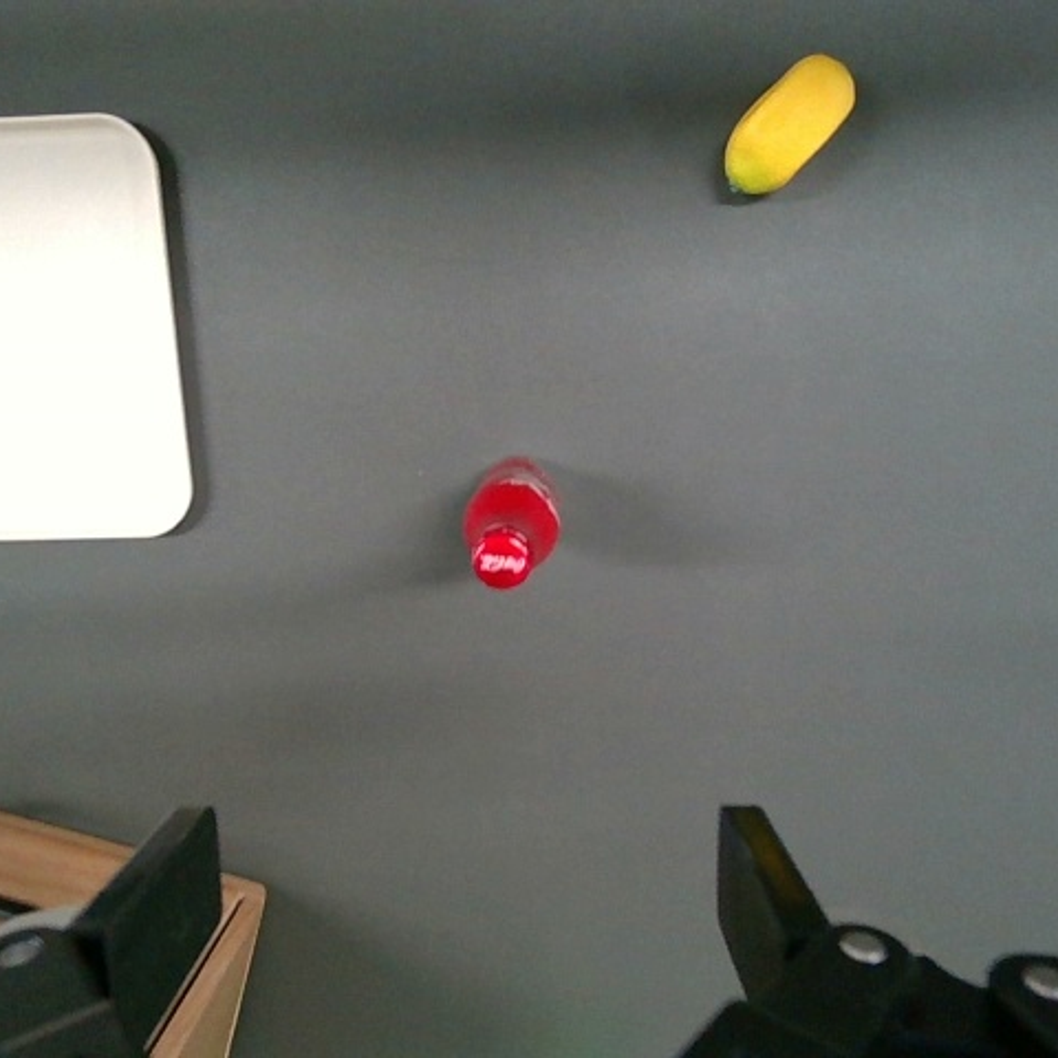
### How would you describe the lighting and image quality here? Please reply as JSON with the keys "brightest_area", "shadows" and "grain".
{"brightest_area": "the white surface at the left, which looks washed out", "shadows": "soft", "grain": "slightly grainy"}

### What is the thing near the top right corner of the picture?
It is a smooth, oblong yellow fruit-like object with a greenish tip.

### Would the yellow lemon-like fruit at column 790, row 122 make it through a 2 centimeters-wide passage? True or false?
false

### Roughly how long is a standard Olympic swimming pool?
An Olympic swimming pool is 50 metres long.

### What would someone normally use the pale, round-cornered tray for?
It is normally used for holding or carrying items such as food.

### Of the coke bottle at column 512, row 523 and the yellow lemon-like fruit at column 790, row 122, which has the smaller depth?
the coke bottle

